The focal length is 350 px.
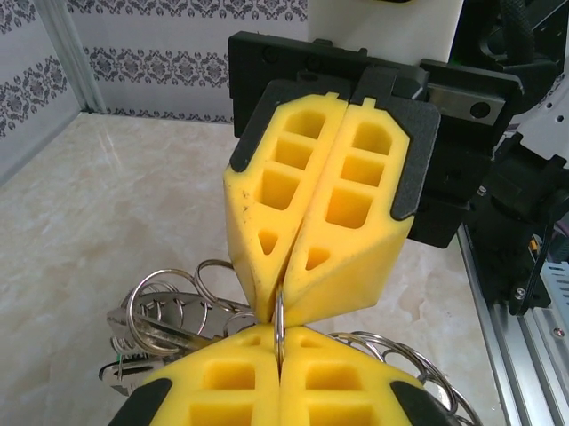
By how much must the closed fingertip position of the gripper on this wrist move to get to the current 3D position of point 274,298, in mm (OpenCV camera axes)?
(-2, -15, -12)

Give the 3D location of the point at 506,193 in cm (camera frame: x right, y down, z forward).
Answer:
(25.2, -2.4, 38.3)

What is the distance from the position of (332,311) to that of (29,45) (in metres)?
0.786

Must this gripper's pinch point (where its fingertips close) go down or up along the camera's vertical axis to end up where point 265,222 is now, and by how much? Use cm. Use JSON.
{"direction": "up", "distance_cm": 3.3}

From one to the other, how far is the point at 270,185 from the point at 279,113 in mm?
23

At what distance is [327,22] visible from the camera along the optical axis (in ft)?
0.414

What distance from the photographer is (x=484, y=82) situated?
11.5 cm

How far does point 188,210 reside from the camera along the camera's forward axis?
516 mm

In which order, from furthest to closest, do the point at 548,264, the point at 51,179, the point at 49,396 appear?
the point at 51,179 > the point at 548,264 > the point at 49,396

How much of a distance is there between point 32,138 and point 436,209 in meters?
0.750

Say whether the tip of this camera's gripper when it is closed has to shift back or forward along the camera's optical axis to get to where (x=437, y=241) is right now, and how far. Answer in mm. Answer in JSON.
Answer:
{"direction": "forward", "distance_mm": 51}

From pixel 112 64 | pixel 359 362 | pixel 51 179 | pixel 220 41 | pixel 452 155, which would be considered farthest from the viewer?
pixel 112 64

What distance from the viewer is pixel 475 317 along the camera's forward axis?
392 mm

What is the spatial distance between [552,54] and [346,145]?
0.642 feet

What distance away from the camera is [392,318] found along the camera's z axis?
15.42 inches

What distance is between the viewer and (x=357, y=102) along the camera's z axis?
0.102 meters

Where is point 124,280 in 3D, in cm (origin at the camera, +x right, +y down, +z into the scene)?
(-19.1, 7.9, 43.1)

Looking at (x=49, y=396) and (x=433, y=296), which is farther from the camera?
(x=433, y=296)

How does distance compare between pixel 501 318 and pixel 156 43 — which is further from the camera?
pixel 156 43

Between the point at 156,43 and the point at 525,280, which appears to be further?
the point at 156,43

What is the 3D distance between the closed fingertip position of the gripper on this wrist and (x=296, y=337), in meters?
0.013

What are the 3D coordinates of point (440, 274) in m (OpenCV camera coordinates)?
(0.201, 0.073, 0.433)

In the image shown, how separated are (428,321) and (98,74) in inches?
30.88

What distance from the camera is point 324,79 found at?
113 millimetres

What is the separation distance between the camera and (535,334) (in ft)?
1.236

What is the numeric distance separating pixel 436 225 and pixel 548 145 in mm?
299

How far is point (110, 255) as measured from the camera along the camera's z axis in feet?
1.506
